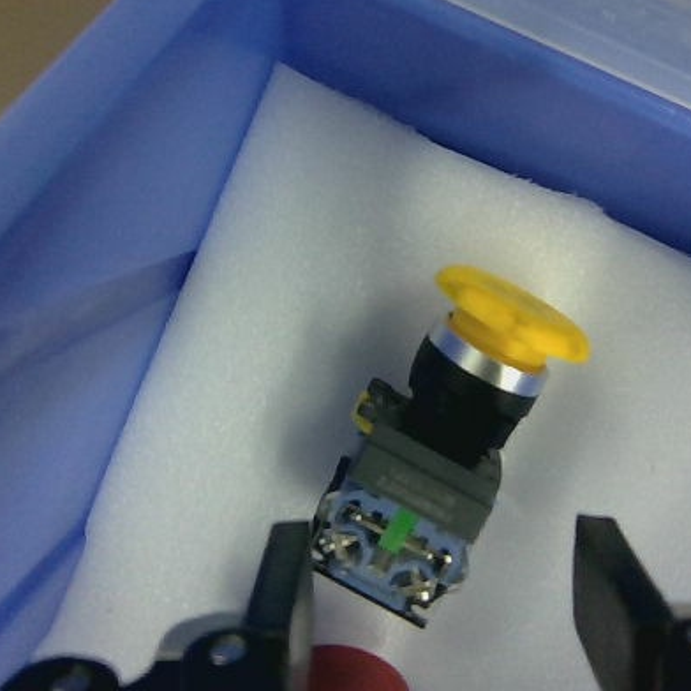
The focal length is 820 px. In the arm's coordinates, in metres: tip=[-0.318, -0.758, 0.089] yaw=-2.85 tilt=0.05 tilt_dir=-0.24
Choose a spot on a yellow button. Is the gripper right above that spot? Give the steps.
Yellow button: at (457, 452)
Going straight down, the gripper lands at: (439, 511)
Error right in the image ≈ 0.004 m
Error up in the image ≈ 0.013 m
Image right, in the arm's axes = (cos(yaw), sin(yaw)) = (cos(-2.85), sin(-2.85)) = (-0.958, -0.287)
Image up, in the arm's axes = (-sin(yaw), cos(yaw)) = (0.287, -0.958)
Move = error right × image right + error up × image up = 0.004 × (-0.958, -0.287) + 0.013 × (0.287, -0.958) = (0.000, -0.014) m
New position = tip + move = (-0.318, -0.758) + (0.000, -0.014) = (-0.318, -0.772) m
Distance to move = √(0.000² + (-0.014)²) = 0.014 m
Lined up (within 0.02 m)? 0.014 < 0.02, so yes
